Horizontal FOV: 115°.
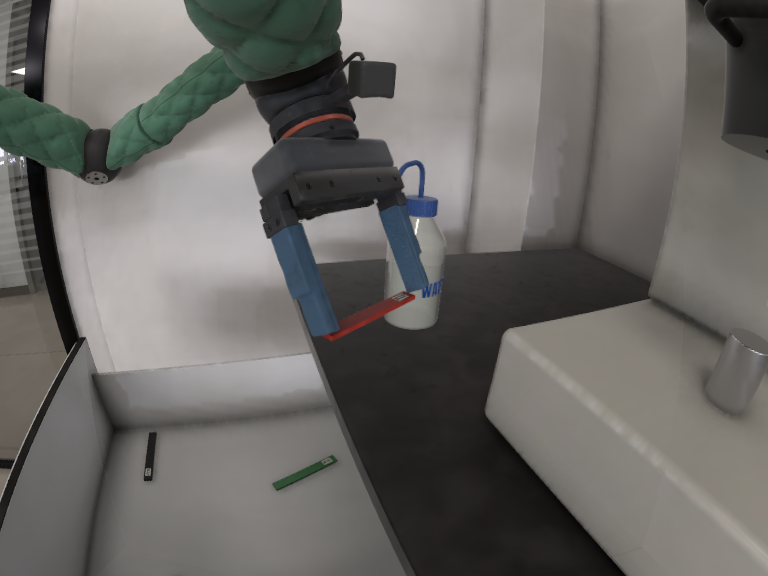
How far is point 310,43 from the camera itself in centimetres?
18.9

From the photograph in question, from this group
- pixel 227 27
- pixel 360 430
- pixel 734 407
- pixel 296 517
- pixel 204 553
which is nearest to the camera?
pixel 227 27

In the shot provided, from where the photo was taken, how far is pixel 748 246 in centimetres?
24.0

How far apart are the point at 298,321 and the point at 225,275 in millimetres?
234

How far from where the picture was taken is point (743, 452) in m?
0.14

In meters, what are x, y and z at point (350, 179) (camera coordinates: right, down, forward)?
(-0.024, -0.078, 0.267)

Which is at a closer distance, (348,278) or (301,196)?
(301,196)

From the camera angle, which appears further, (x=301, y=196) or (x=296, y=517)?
(x=296, y=517)

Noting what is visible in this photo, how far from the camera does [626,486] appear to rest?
0.571 ft

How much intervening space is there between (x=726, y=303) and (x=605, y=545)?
259 mm

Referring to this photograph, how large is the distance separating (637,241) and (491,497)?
2.503ft

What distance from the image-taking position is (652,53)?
0.60m

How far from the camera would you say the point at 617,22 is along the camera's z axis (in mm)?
655

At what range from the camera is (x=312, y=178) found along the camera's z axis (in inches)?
9.49

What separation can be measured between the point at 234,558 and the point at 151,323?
2.302 feet

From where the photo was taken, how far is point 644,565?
15.0 centimetres

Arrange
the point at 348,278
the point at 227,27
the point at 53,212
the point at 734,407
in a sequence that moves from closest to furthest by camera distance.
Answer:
the point at 227,27
the point at 734,407
the point at 348,278
the point at 53,212

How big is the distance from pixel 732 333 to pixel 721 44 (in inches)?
11.28

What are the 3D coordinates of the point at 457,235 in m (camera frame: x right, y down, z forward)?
(0.211, -0.151, 1.079)

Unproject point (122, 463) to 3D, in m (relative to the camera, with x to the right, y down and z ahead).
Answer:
(-0.388, 0.260, 0.433)

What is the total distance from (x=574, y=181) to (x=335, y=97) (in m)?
0.81

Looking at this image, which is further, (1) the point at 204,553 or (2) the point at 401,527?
(1) the point at 204,553

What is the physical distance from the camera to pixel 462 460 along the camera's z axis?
0.937 feet
